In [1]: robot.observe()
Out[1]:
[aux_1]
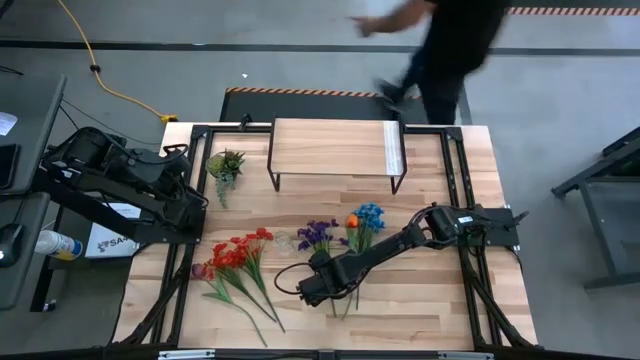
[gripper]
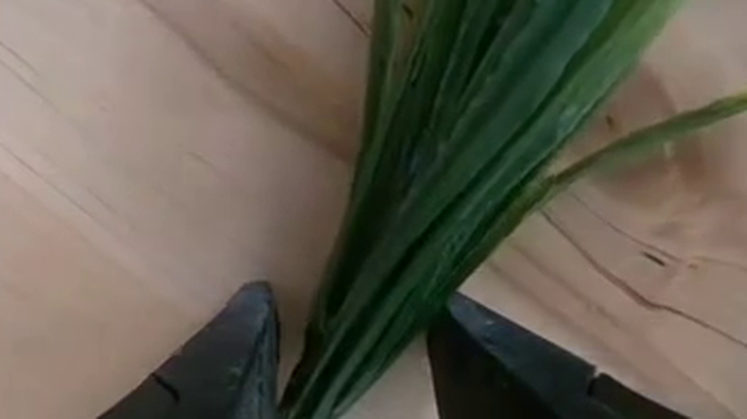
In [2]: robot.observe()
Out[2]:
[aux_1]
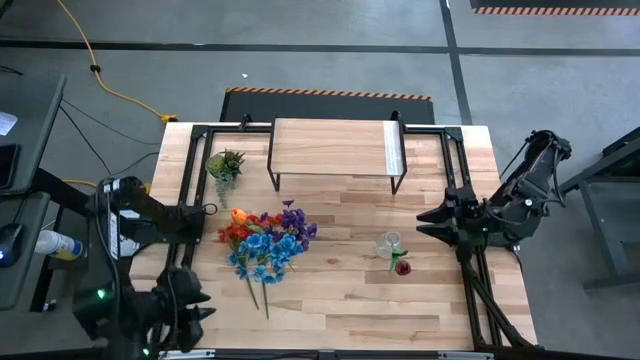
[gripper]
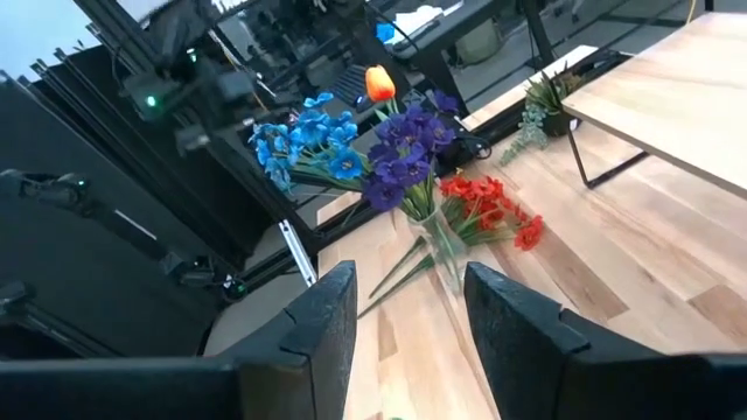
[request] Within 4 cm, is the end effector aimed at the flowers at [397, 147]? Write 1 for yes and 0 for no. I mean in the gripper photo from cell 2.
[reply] 1
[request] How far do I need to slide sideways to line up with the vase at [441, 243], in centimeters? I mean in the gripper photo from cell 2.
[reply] Probably 6.9 cm right.
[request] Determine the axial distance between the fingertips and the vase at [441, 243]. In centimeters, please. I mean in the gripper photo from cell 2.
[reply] Approx. 35.8 cm.
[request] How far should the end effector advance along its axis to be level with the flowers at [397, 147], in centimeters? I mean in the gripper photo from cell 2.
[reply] 26.7 cm or so.
